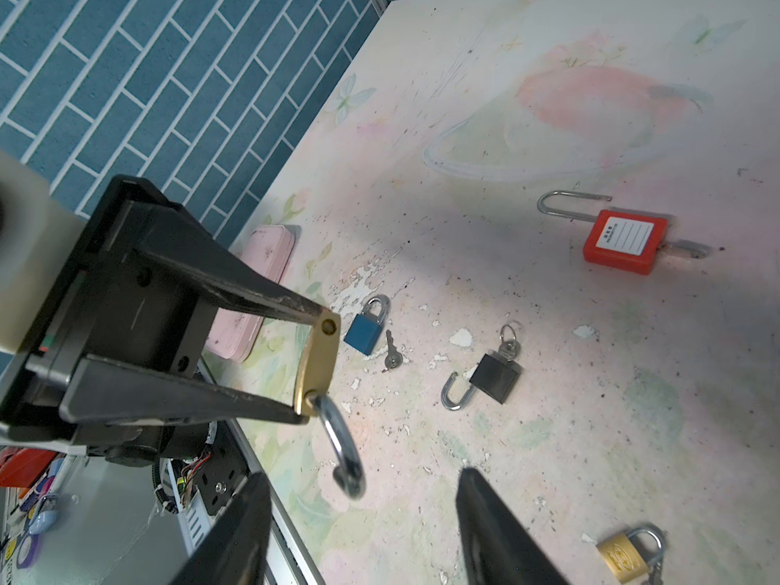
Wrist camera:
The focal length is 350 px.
From the hand's current position, the red padlock at pixel (x=623, y=243) is to the right.
With respect to the gripper tips, the lateral displacement of the brass padlock at pixel (x=619, y=553) is seventeen centimetres right.
The distance separating the blue padlock at pixel (x=365, y=329) from the fingertips is thirty-one centimetres.
